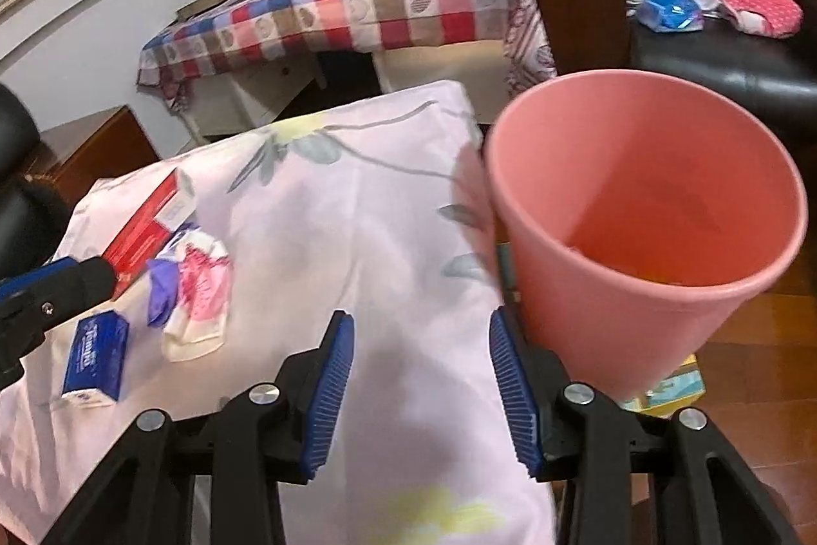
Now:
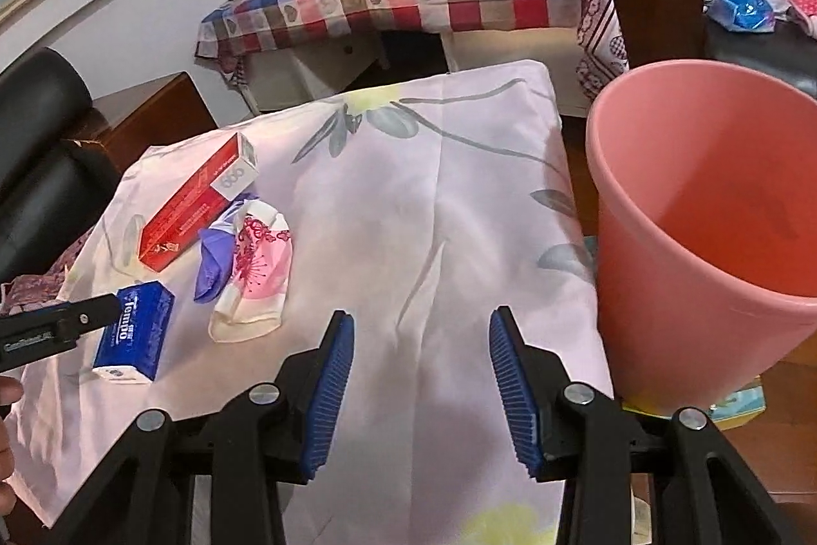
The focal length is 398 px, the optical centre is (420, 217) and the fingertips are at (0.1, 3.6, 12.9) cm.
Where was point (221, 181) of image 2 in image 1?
[165, 214]
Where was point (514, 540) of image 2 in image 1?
[438, 518]
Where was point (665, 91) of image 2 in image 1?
[573, 101]
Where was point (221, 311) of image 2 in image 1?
[171, 333]
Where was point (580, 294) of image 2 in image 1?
[481, 298]
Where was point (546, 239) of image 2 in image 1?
[451, 251]
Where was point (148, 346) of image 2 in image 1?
[110, 370]
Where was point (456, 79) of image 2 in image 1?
[373, 104]
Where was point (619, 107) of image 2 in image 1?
[524, 121]
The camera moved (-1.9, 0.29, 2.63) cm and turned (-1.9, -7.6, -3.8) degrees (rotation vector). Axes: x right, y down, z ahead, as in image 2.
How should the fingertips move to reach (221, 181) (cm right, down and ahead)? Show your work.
In image 1: (165, 214)
Lens distortion: too large to triangulate
Depth by eye ≈ 27.4 cm
Right of the camera ≈ -15.1 cm
Down from the camera ≈ -2.7 cm
Offset = (right, down, depth) − fingertips = (-15.1, -2.7, 27.4) − (0.1, 3.6, 12.9) = (-15.2, -6.3, 14.5) cm
Between the fingers? no
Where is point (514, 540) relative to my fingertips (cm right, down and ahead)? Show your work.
In image 1: (438, 518)
Lens distortion: too large to triangulate
Depth by eye ≈ 11.1 cm
Right of the camera ≈ 3.6 cm
Down from the camera ≈ 12.3 cm
Offset = (right, down, depth) − fingertips = (3.6, 12.3, 11.1) − (0.1, 3.6, 12.9) = (3.5, 8.7, -1.8) cm
Between the fingers? no
